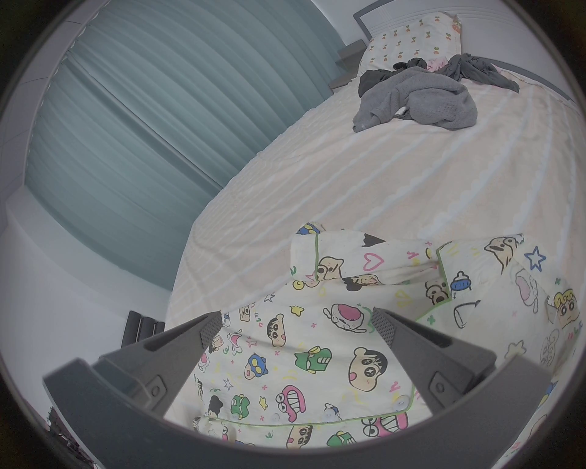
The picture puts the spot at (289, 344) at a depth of 195 mm.
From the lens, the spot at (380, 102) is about 294 mm away.
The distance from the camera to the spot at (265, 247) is 352 mm.
